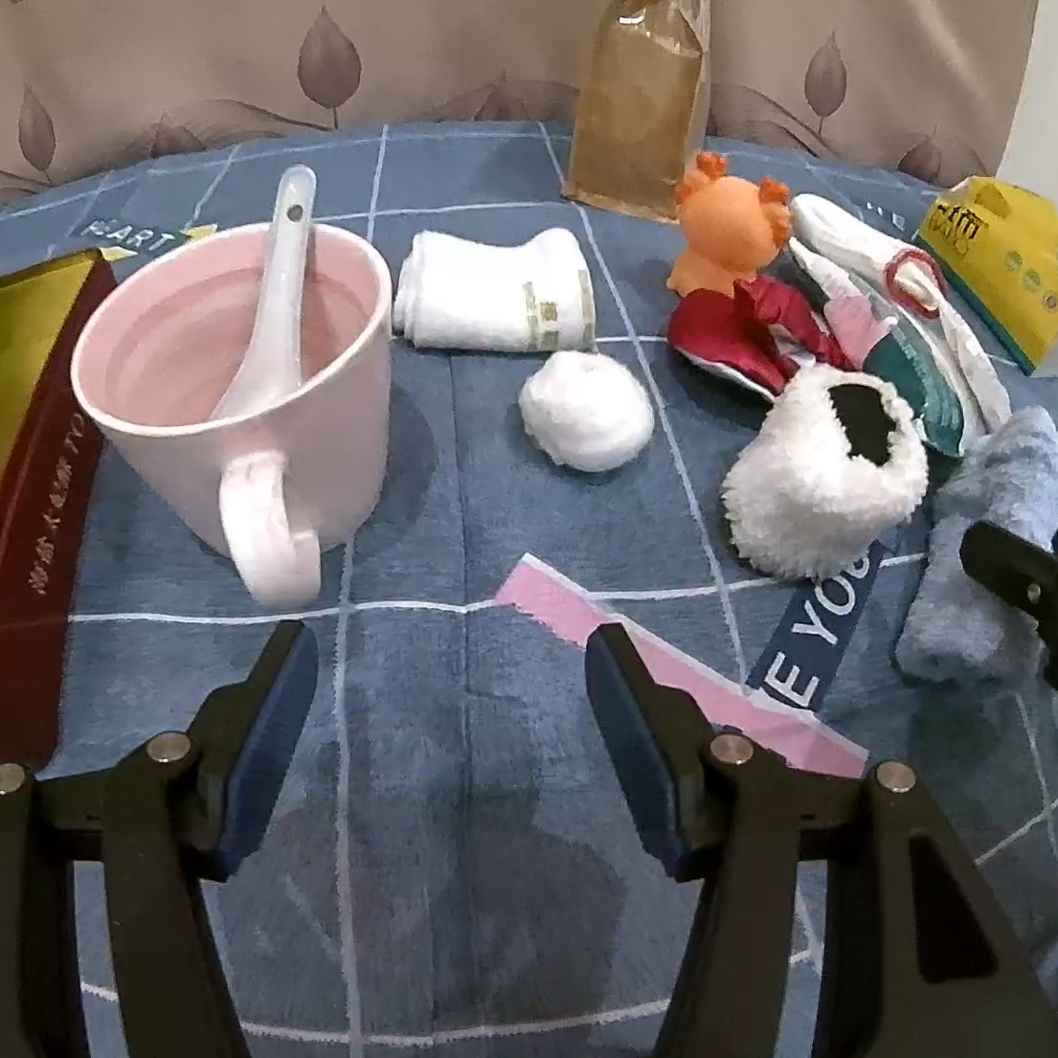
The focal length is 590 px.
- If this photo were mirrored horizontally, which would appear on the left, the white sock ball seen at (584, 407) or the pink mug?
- the white sock ball
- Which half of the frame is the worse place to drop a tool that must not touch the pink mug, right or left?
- left
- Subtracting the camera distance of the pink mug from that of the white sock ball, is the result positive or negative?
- positive
